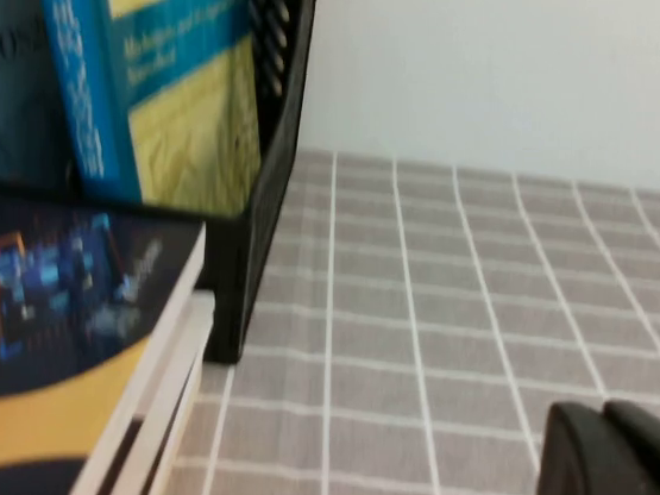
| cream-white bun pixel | Not in the image. |
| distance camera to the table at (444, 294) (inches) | 17.3 |
